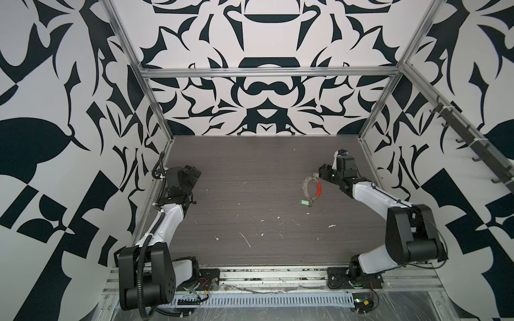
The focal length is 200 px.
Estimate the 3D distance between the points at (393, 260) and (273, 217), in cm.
49.9
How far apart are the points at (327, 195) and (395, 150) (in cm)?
40.0
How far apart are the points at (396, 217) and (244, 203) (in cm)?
63.1
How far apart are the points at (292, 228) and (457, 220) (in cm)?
56.9
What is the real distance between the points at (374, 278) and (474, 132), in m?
0.561
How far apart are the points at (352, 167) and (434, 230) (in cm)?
30.1
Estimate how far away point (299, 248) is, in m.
0.828
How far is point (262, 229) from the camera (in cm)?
88.0
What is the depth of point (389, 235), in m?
0.485
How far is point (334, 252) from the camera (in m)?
0.817
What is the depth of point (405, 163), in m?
0.924
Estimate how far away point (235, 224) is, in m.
0.895
